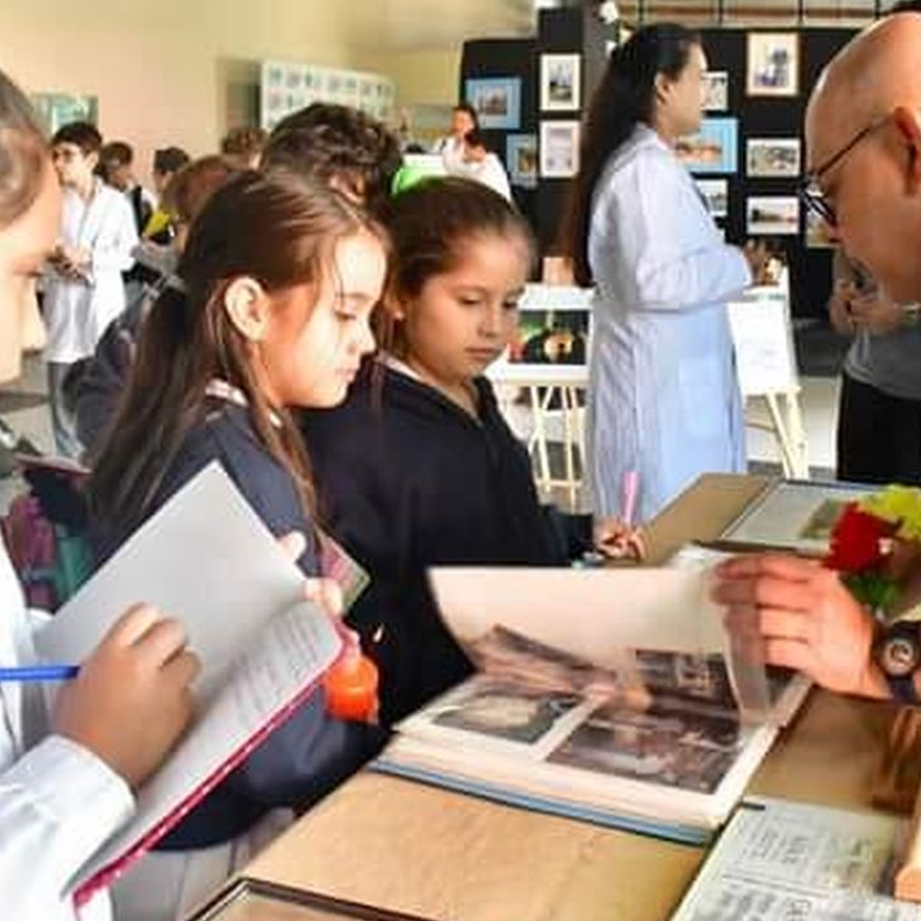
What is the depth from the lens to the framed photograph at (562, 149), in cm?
872.7
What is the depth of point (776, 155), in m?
9.859
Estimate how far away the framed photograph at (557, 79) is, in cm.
876.6
